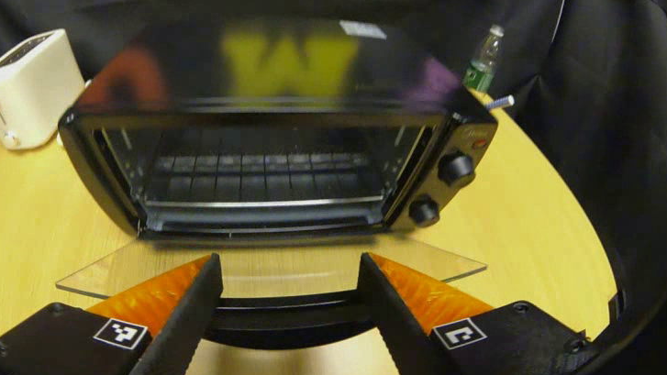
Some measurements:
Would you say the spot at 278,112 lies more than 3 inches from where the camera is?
Yes

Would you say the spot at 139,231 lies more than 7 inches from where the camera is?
Yes

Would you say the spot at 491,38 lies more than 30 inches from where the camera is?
No

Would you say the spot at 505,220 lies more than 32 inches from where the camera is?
No

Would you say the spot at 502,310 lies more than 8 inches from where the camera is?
No

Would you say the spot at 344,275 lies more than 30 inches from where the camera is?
No

